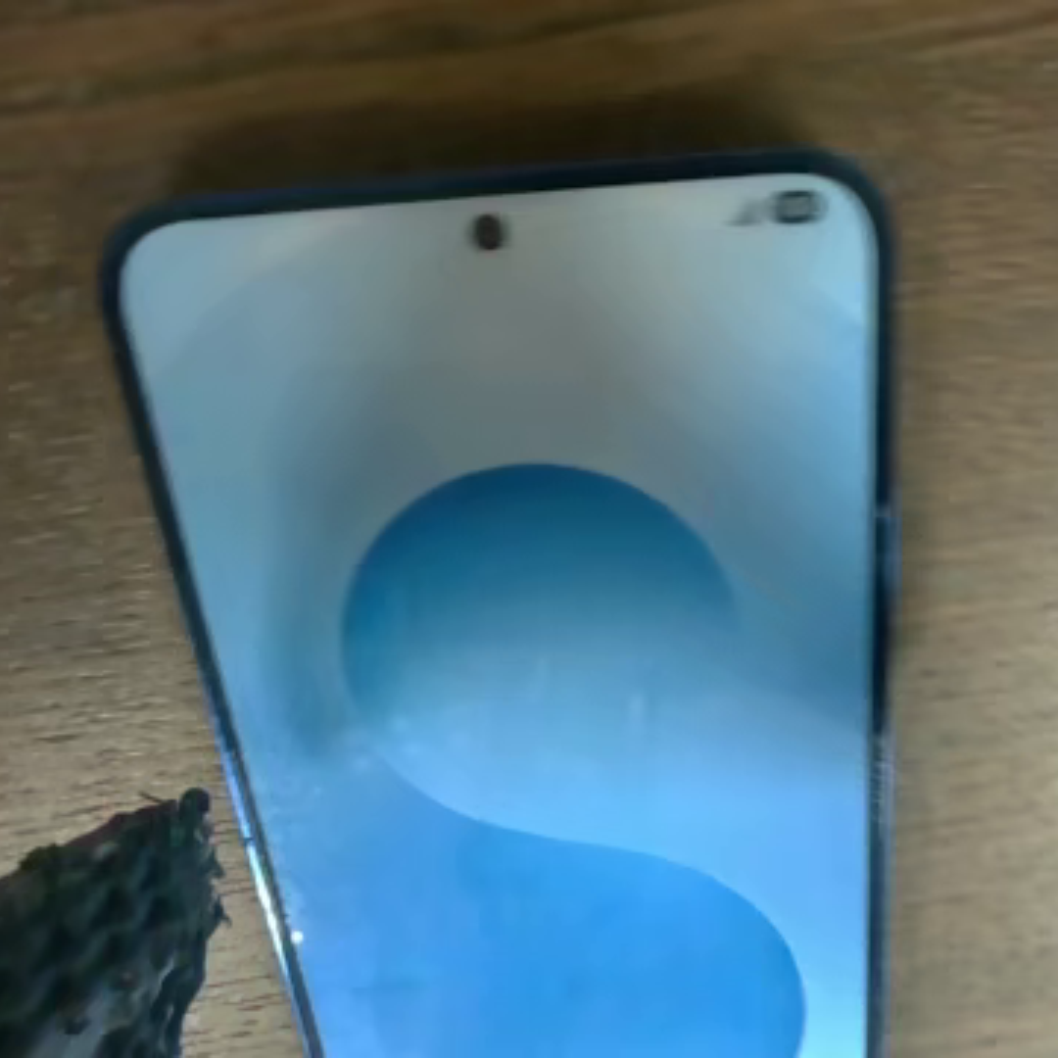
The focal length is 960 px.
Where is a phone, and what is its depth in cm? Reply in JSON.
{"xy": [506, 392], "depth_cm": 9.4}
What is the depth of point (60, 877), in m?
0.077
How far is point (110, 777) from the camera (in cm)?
11.8
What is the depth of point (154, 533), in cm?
10.7
